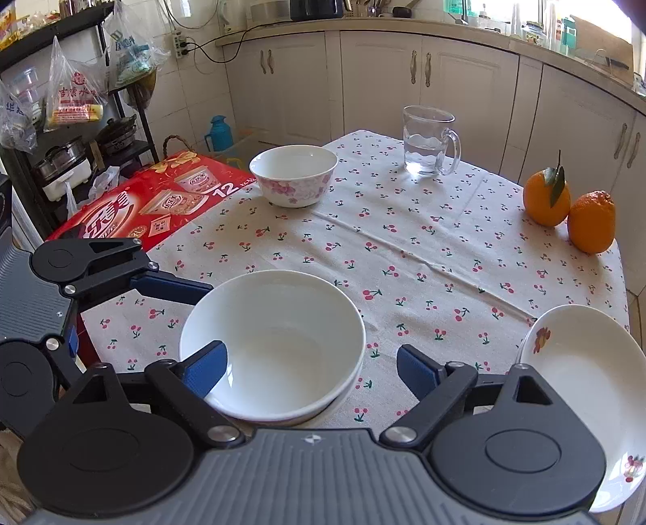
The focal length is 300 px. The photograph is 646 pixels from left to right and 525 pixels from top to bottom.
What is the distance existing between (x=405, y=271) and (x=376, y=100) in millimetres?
1130

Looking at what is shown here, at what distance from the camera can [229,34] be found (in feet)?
4.06

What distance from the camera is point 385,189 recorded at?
40.4 centimetres

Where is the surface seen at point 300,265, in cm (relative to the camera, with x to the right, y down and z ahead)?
(-1.3, -1.2, 31.0)

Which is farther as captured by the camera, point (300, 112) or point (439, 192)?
point (300, 112)

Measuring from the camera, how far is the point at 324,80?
3.924 feet

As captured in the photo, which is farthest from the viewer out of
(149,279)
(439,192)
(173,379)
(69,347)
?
(439,192)

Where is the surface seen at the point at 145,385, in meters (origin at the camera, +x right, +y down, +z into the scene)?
(-0.052, 0.033, 0.079)

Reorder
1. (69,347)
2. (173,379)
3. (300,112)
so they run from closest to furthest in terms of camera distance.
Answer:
(173,379), (69,347), (300,112)

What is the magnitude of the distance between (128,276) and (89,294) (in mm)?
30

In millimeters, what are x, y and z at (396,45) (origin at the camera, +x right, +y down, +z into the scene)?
(325, -904, 879)

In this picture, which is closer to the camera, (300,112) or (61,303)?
(61,303)

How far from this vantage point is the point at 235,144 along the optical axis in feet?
4.99

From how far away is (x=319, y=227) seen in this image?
34.7 cm

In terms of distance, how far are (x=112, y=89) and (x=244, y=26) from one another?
37.02 inches

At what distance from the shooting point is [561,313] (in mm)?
193

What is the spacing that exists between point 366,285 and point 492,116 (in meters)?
1.01

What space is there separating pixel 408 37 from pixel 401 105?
30.2 centimetres

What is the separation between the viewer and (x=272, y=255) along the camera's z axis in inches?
12.72

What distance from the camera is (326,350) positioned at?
17.0 centimetres

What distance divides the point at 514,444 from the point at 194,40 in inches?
76.05

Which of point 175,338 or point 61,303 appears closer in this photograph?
point 61,303

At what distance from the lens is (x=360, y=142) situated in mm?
525
